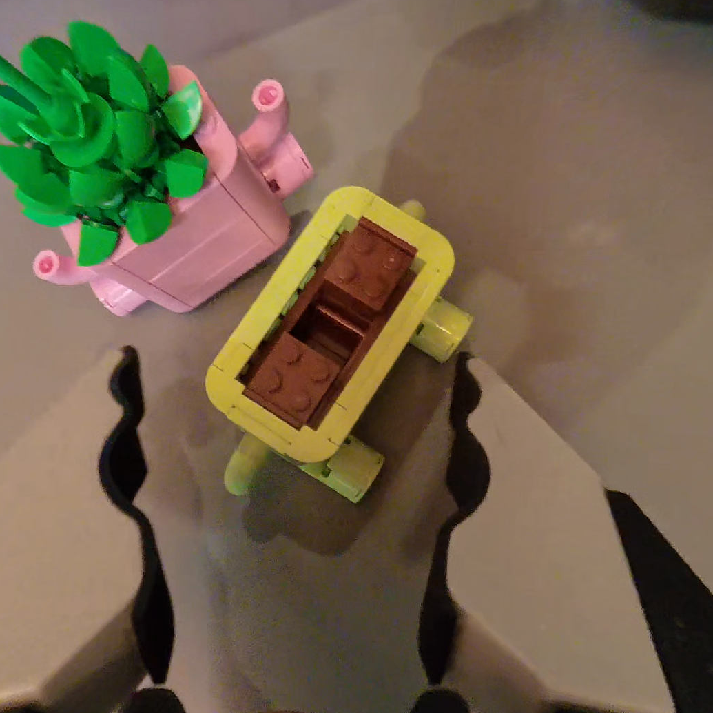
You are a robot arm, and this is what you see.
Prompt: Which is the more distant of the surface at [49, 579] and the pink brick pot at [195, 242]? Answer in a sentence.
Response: Between the pink brick pot at [195, 242] and the surface at [49, 579], the one that lies farther from the camera is the pink brick pot at [195, 242].

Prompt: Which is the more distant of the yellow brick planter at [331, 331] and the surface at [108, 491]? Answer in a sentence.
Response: Between the surface at [108, 491] and the yellow brick planter at [331, 331], the one that lies farther from the camera is the yellow brick planter at [331, 331].

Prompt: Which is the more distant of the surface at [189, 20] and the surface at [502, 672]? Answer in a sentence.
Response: Between the surface at [502, 672] and the surface at [189, 20], the one that lies farther from the camera is the surface at [189, 20].

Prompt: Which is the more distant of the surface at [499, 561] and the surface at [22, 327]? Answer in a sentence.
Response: Between the surface at [22, 327] and the surface at [499, 561], the one that lies farther from the camera is the surface at [22, 327].

